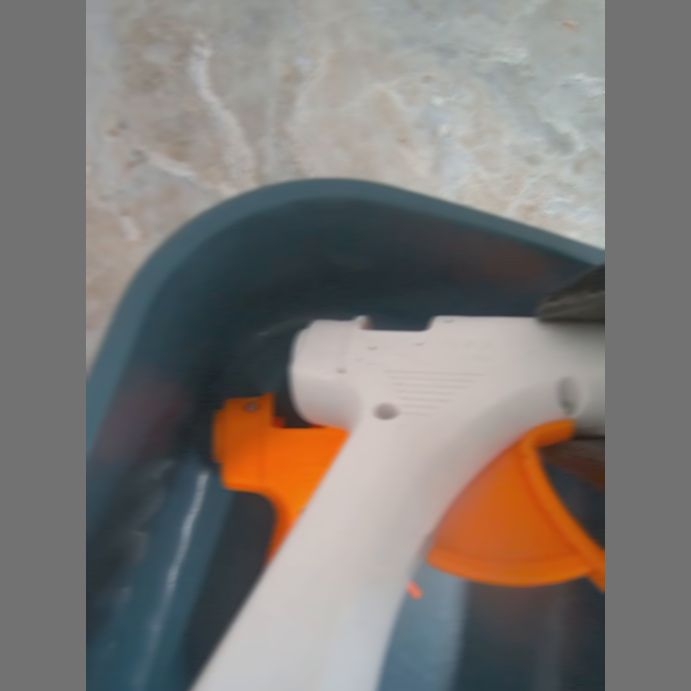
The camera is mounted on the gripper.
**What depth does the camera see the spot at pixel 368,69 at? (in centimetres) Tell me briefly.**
About 19.5 cm from the camera.

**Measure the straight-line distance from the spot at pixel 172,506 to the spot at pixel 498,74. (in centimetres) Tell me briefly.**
Roughly 24.3 cm in a straight line.

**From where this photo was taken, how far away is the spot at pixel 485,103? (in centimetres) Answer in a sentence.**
That's 20.3 cm.

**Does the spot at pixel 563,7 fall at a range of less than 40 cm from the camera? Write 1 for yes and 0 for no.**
1

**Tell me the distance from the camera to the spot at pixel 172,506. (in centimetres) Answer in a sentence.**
Its depth is about 12.4 cm.

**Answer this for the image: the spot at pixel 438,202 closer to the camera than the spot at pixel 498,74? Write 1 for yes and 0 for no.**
1

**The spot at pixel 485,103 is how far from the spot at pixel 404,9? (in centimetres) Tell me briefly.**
Just about 6.0 cm.

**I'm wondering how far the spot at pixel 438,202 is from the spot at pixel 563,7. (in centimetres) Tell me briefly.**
Estimated: 21.2 cm.

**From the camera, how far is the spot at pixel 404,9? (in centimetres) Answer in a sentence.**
The camera is 20.8 cm from the spot at pixel 404,9.

